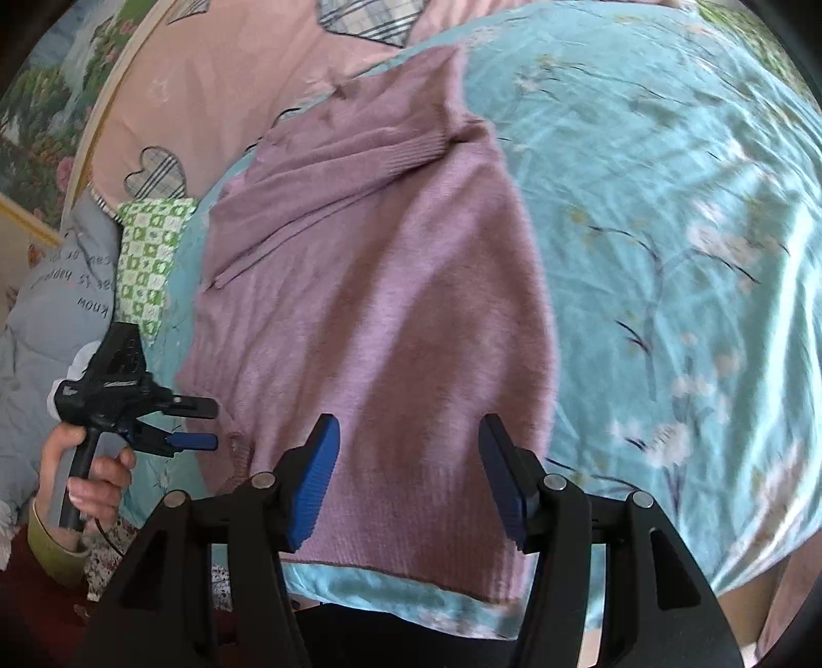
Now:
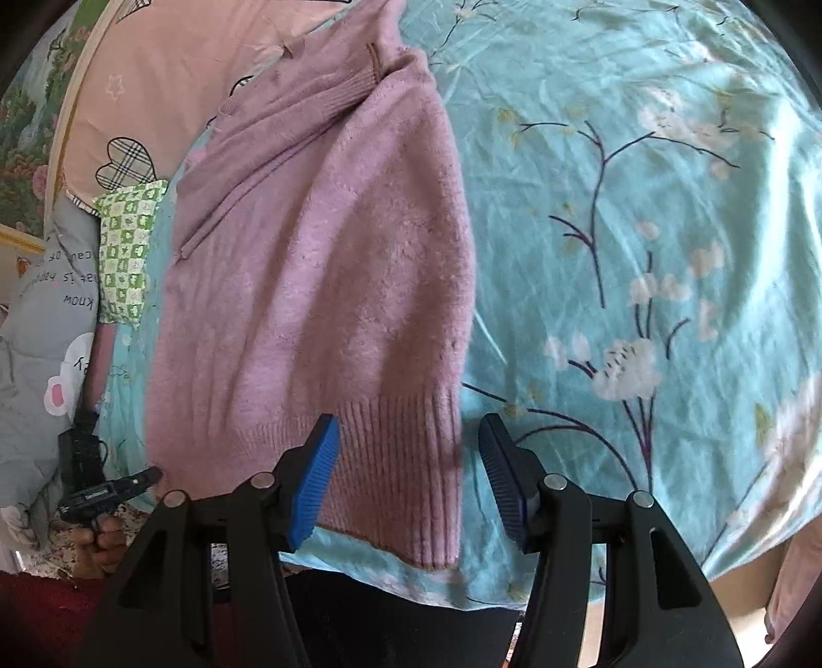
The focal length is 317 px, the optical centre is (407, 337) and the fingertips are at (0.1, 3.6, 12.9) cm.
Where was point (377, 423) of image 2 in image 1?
[461, 486]
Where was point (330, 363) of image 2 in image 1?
[408, 428]
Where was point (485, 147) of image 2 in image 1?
[561, 246]
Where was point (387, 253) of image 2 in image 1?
[475, 338]
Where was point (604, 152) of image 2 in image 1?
[659, 266]
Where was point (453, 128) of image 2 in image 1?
[533, 220]
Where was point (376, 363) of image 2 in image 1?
[463, 435]
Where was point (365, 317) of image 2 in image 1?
[454, 394]
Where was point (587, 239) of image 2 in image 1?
[645, 345]
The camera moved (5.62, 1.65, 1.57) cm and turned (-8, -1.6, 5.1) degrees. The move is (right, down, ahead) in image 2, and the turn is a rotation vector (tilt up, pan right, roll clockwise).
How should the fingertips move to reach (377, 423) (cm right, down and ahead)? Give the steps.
Same point in image 1: (461, 486)
Lens distortion: too large to triangulate
Depth ≈ 14.2 cm
Right of the camera ≈ -1.4 cm
Down from the camera ≈ 4.0 cm
From the fingertips = (right, down, depth) - fingertips = (-1.4, 4.0, 14.2) - (0.1, 3.6, 12.9) = (-1.5, 0.4, 1.3) cm
Would the fingertips close on that exact spot? maybe
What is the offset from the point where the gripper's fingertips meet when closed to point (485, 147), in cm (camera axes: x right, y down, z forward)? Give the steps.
Same point in image 1: (561, 246)
Lens distortion: too large to triangulate
Depth ≈ 15.8 cm
Right of the camera ≈ 4.6 cm
Down from the camera ≈ -11.2 cm
From the fingertips = (right, down, depth) - fingertips = (4.6, -11.2, 15.8) - (0.1, 3.6, 12.9) = (4.5, -14.8, 2.9) cm
Would the fingertips close on that exact spot? no
